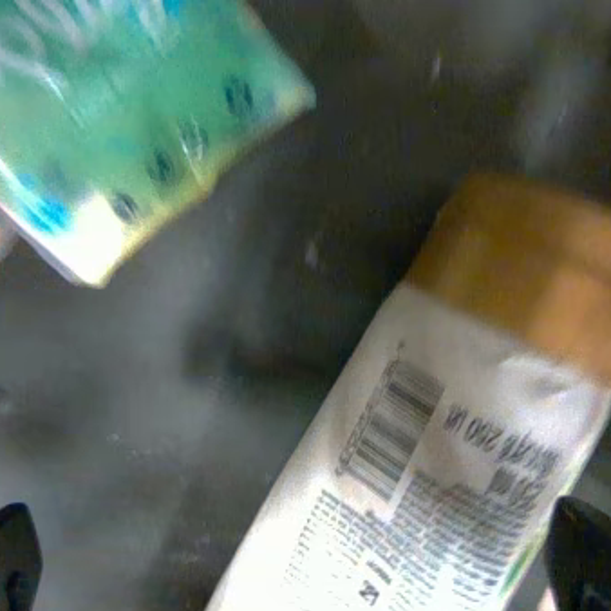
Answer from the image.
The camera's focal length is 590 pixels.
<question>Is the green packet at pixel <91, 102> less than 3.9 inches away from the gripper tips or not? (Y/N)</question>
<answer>Y</answer>
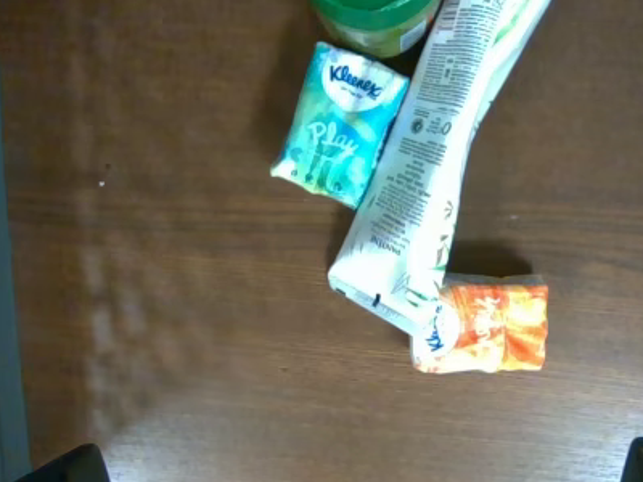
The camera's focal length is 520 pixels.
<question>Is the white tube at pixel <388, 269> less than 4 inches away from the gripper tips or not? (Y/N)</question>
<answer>N</answer>
